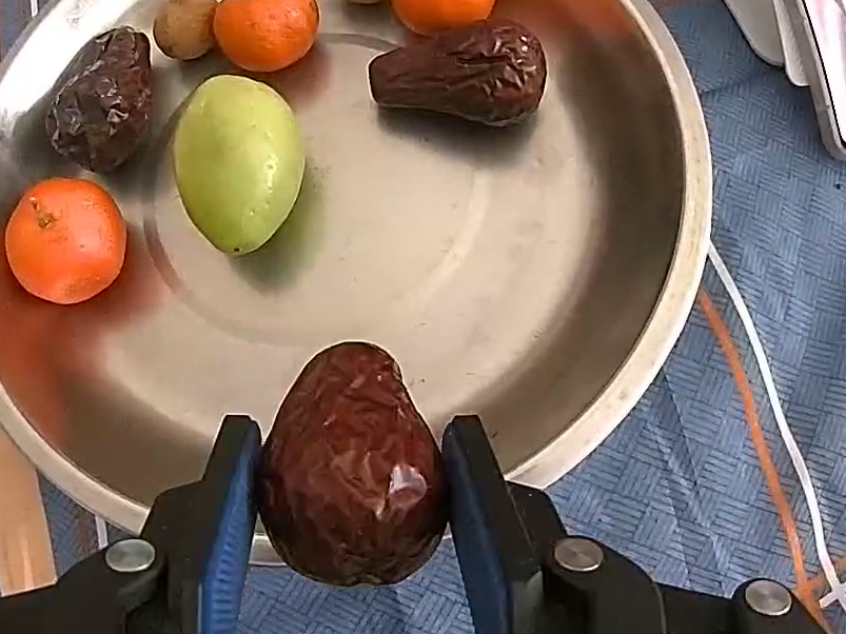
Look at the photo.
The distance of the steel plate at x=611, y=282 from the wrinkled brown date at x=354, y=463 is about 10.2 cm.
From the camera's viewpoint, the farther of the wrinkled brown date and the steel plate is the steel plate.
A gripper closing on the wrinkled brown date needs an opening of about 3.1 cm.
